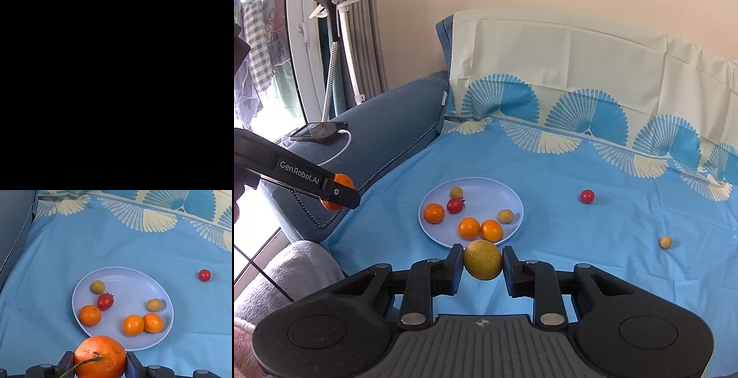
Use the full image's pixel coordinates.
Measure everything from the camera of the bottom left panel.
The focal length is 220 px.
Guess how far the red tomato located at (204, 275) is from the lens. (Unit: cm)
52.2 centimetres

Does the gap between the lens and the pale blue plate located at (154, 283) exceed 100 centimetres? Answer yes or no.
No

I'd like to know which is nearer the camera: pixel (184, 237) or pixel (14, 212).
Pixel (14, 212)

